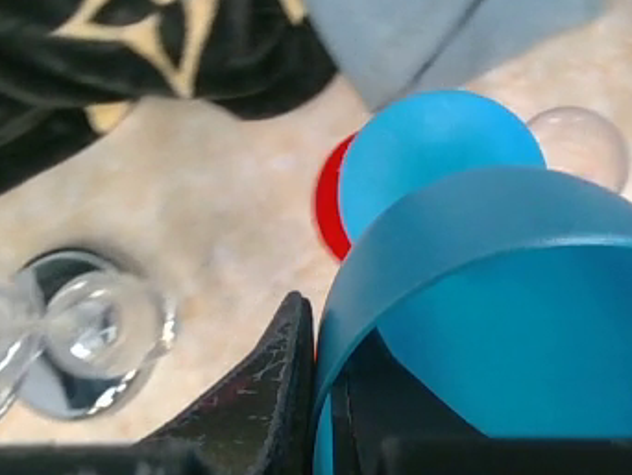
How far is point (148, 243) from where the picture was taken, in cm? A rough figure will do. 61 centimeters.
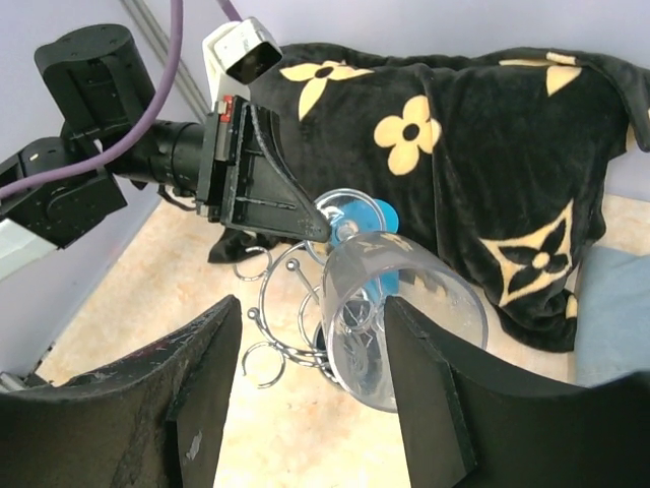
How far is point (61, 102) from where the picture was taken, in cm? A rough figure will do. 29 centimeters.
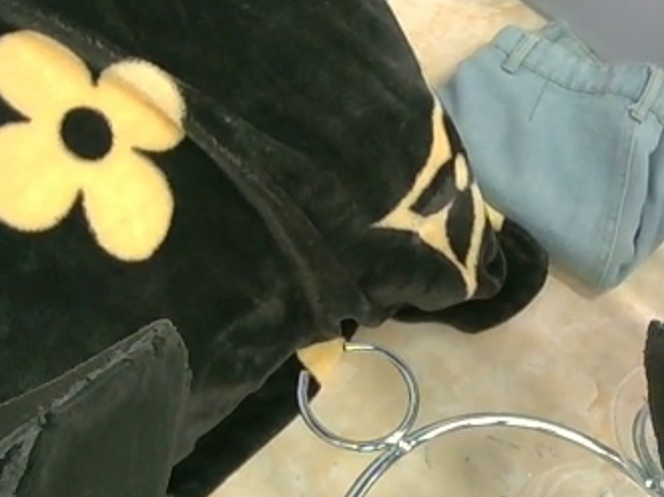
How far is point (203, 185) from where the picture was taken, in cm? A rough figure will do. 38 centimeters.
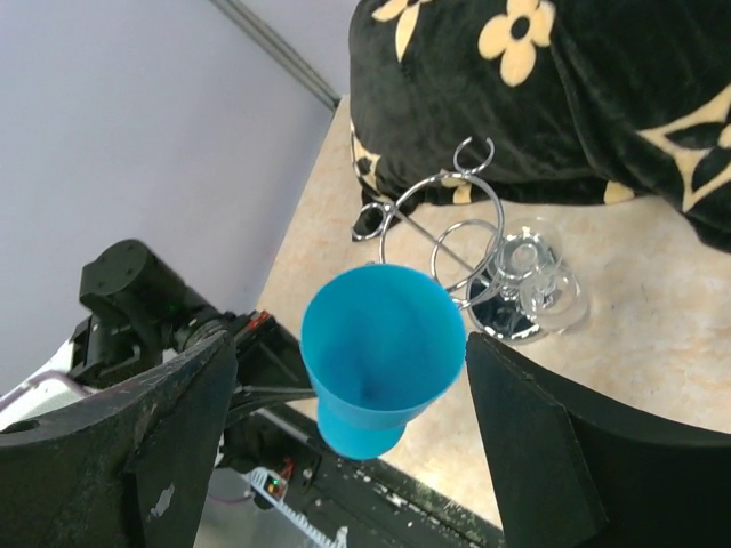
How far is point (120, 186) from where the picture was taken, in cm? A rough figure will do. 83 centimeters.
